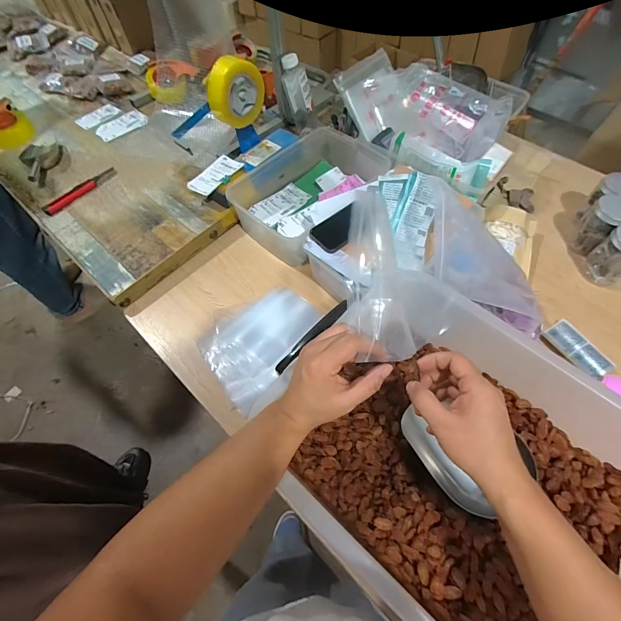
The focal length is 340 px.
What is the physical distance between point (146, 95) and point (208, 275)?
724mm

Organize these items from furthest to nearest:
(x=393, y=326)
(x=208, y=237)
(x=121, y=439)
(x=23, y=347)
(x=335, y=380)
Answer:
(x=23, y=347)
(x=121, y=439)
(x=208, y=237)
(x=393, y=326)
(x=335, y=380)

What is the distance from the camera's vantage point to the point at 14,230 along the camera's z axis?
3.537 feet

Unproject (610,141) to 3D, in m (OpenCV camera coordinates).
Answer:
(1.262, -0.709, 1.417)

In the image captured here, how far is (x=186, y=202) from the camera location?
2.729 ft

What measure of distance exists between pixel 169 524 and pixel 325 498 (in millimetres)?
192

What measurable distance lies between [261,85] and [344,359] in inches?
27.46

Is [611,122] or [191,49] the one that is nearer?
[191,49]

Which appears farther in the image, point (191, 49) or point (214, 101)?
point (191, 49)

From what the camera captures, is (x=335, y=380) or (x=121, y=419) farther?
(x=121, y=419)

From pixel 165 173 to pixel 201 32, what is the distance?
470 mm

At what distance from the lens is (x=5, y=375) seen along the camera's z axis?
1387 millimetres

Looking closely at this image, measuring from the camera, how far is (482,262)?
1.817ft

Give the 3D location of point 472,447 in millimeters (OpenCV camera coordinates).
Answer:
(133, 113, 277)

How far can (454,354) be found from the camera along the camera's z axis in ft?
1.043

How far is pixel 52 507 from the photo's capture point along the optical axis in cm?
52.8

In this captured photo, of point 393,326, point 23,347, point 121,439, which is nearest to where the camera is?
point 393,326

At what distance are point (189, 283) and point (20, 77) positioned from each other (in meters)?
1.096

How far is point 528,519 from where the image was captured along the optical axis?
9.91 inches

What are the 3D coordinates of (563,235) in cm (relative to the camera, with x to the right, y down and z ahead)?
(60.8, -17.9, 81.0)

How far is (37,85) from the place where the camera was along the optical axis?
1.117 meters

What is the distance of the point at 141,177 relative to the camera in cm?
87.5

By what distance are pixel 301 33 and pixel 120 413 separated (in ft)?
8.282
